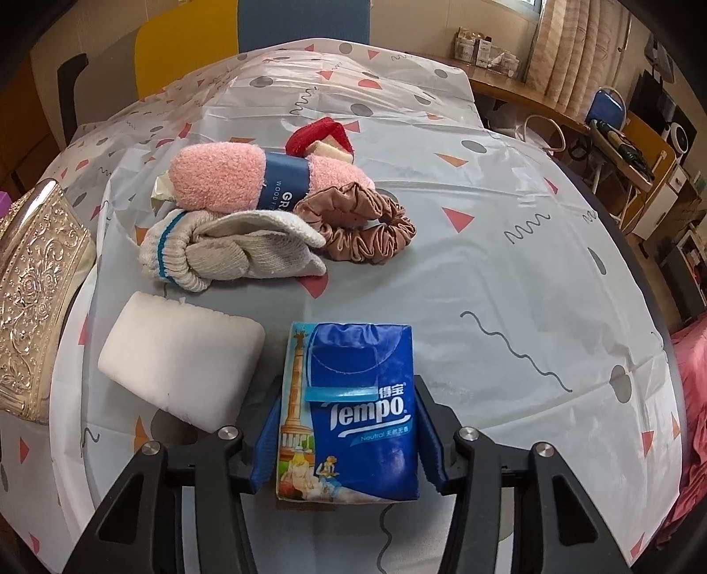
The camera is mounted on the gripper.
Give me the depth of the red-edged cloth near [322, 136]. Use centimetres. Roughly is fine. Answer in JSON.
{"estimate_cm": 18}
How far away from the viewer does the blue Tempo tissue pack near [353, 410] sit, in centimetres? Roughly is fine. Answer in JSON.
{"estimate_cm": 9}
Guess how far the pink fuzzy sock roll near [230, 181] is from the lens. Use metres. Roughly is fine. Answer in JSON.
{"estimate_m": 0.12}
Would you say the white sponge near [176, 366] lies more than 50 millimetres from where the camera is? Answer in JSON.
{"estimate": true}
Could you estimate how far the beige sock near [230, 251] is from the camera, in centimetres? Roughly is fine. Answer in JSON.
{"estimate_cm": 12}
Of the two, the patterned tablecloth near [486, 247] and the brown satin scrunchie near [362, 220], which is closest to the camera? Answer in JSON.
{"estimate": "brown satin scrunchie"}
